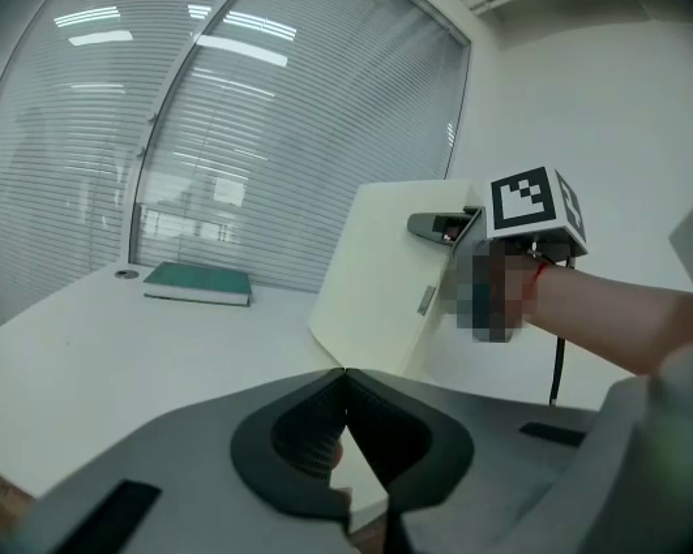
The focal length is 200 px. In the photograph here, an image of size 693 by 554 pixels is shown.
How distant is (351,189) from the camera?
661 mm

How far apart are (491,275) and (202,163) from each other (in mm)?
711

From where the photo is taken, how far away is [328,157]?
593 mm

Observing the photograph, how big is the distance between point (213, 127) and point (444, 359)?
1.33 meters

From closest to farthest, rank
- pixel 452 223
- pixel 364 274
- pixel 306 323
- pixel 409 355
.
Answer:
pixel 452 223
pixel 409 355
pixel 364 274
pixel 306 323

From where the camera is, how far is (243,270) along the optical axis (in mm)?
597

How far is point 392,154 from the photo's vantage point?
675mm

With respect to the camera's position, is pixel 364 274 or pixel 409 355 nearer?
pixel 409 355

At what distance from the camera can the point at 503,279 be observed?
0.489 feet

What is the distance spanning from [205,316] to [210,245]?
27.1 cm

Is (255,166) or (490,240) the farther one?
(255,166)

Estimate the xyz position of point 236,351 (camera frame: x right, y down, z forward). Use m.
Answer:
(-0.196, 0.134, 0.316)

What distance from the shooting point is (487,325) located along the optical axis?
0.525 ft

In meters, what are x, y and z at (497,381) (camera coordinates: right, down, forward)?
(0.676, 0.472, 0.697)

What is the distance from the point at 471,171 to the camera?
778mm

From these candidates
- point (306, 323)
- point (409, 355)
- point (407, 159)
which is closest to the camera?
point (409, 355)

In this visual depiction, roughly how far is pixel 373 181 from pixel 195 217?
0.61 metres

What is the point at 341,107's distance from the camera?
55.0cm

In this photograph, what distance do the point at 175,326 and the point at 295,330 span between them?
25.4 cm

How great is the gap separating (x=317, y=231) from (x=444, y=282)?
510mm

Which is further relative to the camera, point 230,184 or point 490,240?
point 230,184

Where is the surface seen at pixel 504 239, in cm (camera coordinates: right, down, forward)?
(13.4, -3.2, 13.9)

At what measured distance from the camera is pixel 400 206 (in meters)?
0.30
